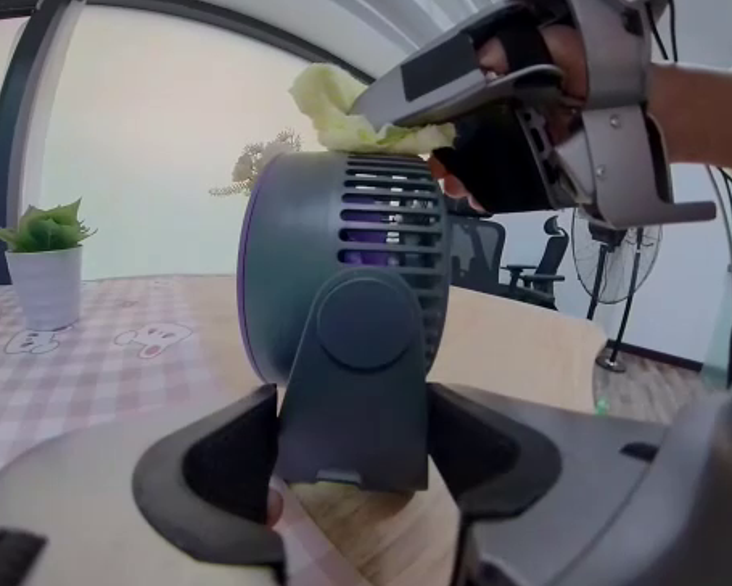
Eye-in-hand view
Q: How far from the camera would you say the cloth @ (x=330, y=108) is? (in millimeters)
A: Roughly 110 mm.
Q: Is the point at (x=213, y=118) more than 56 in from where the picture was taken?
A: Nope.
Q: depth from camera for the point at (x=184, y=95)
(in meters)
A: Around 0.602 m.
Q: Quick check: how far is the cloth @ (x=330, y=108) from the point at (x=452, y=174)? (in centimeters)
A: About 8.2 cm.
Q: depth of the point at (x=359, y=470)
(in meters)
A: 0.094 m, roughly.
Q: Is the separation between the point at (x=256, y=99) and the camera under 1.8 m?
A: Yep.
